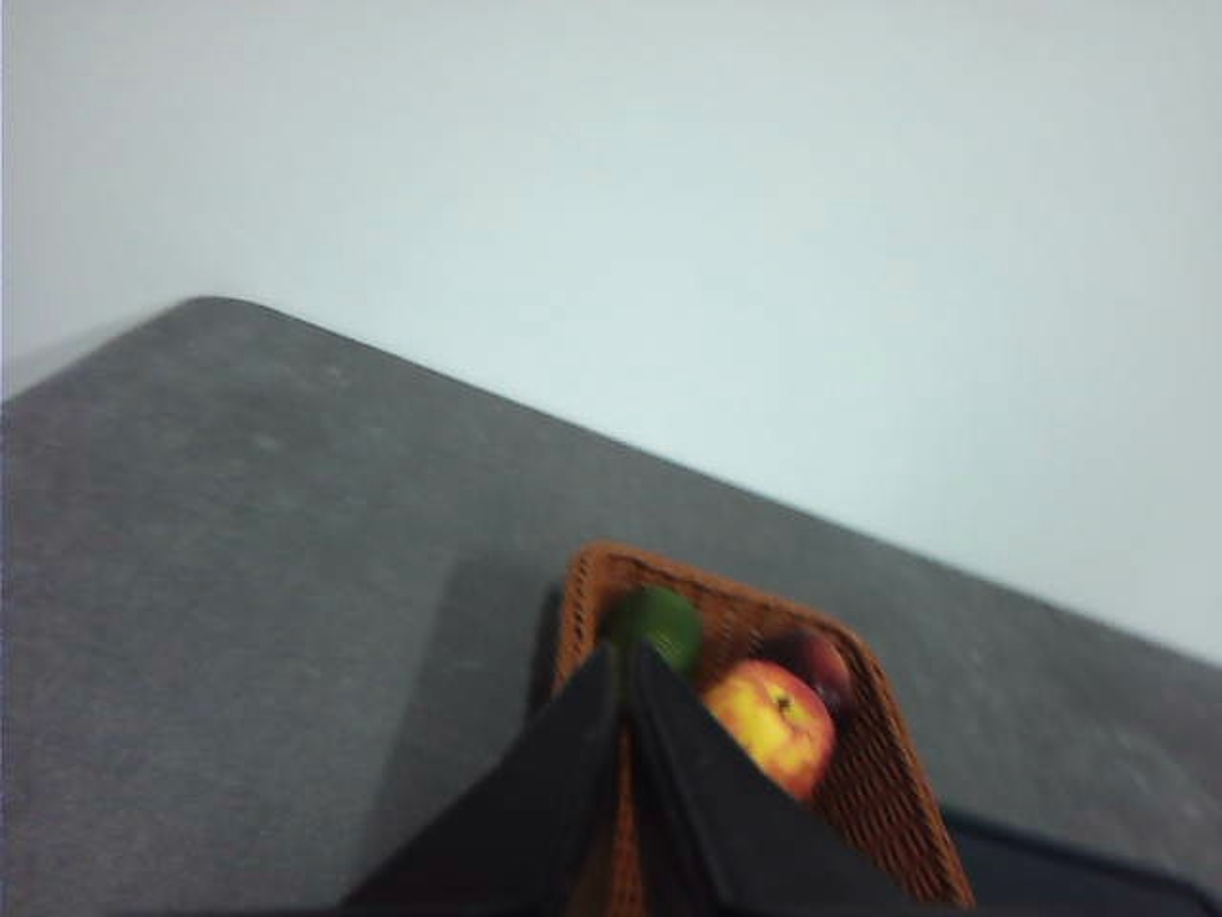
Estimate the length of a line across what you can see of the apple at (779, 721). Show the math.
Actual size ≈ 6.2 cm
Edges: (729, 671), (826, 768)
Size in pixels = √((826 - 729)² + (768 - 671)²) = 137 px
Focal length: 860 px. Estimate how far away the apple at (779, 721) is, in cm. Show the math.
Distance = focal length × actual size / size in pixels = 860 × 6.2 / 137 = 38.9 cm
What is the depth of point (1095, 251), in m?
0.720
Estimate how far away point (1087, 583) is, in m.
0.882
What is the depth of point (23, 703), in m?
0.343
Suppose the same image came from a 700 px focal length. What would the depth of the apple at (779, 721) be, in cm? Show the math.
Distance = focal length × actual size / size in pixels = 700 × 6.2 / 137 = 31.7 cm
